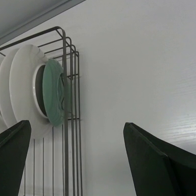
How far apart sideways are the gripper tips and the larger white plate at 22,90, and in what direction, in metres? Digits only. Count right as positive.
-0.098
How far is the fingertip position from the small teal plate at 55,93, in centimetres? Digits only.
25.4
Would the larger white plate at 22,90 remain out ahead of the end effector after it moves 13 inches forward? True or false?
false
